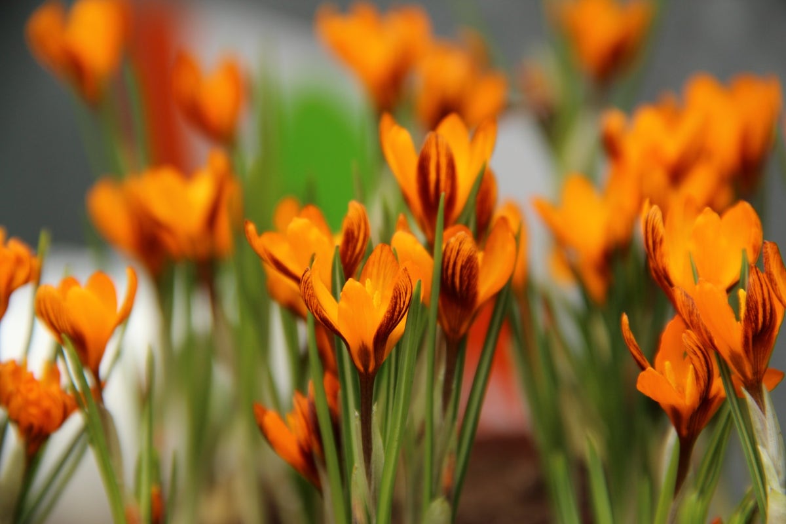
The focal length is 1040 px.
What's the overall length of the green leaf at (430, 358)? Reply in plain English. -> A ruler laid along the green leaf at (430, 358) would read about 8.8 cm.
